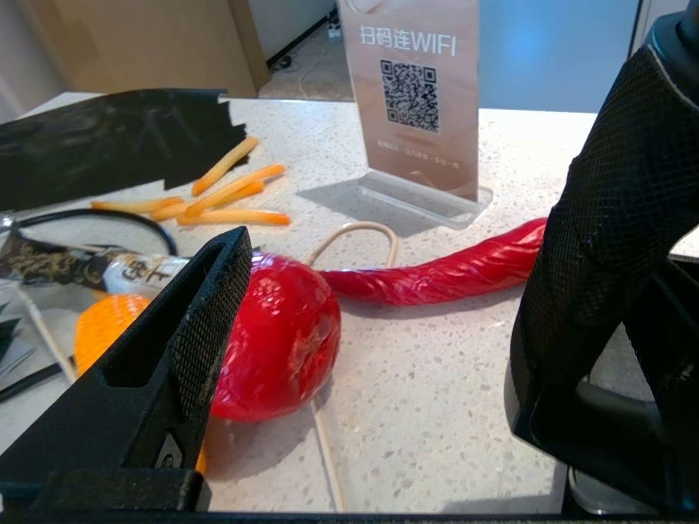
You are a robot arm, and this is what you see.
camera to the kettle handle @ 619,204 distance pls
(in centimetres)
8.2 cm
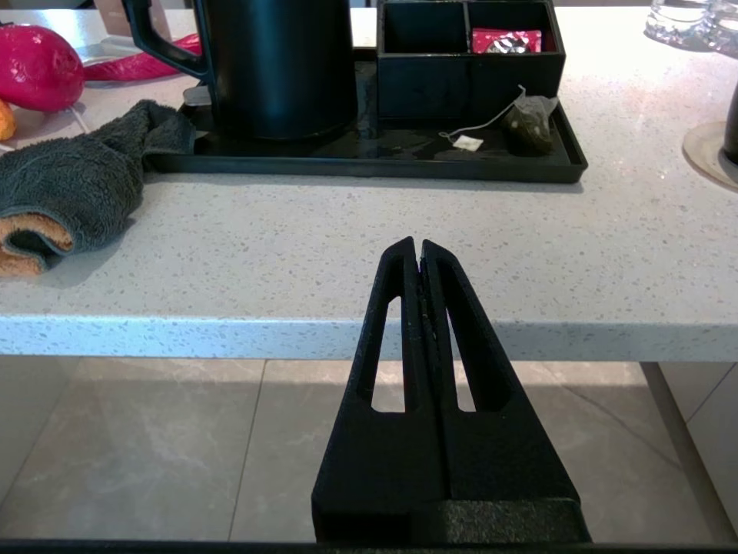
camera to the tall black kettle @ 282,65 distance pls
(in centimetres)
41.1 cm
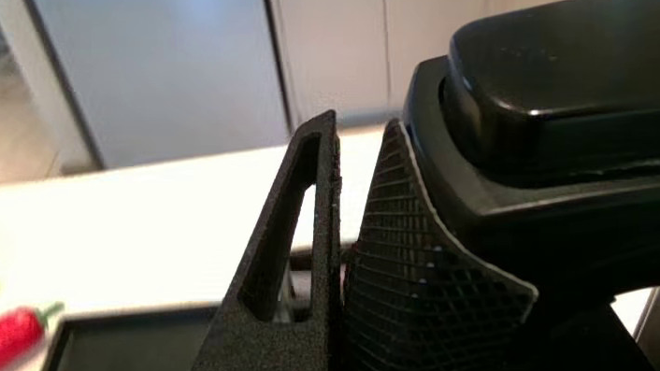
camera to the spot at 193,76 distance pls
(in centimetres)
184.8 cm
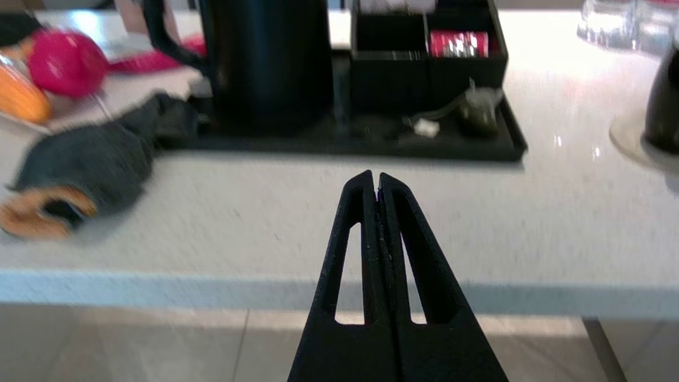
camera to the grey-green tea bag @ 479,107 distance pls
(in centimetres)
43.9 cm
